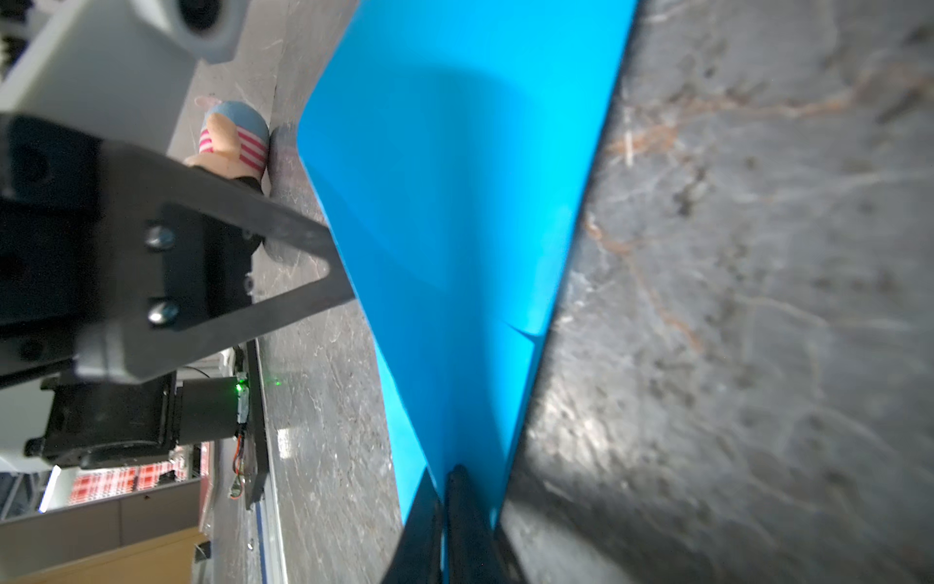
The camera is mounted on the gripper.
Give the lateral move that would center the gripper on the striped soft toy located at (x=235, y=136). (in centimeters) Round it. Use signs: + is left.
24

How far should I advance the hand so its fingertips are level with the striped soft toy located at (x=235, y=136)? (in centimeters) Round it.
35

Vertical misalignment, gripper frame, to the striped soft toy located at (x=235, y=136): how much and which way? (in centimeters) Round it. Use signs: + is down.
-7

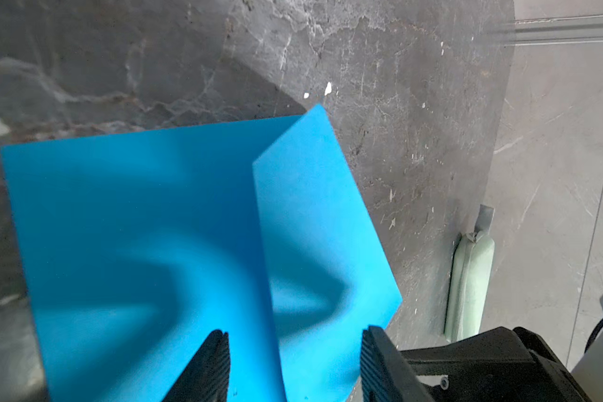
Give the lateral move that would center the gripper on the plane located at (x=163, y=220). (in centimeters) Round it. Count left as positive.
4

How far should I advance the hand so its fingertips are level with the plane located at (x=163, y=220)? (in centimeters) Round it.
1

Vertical misalignment, gripper frame, to the plane located at (x=163, y=220): how much and which way? (in centimeters) Round it. Use signs: + is down.
-4

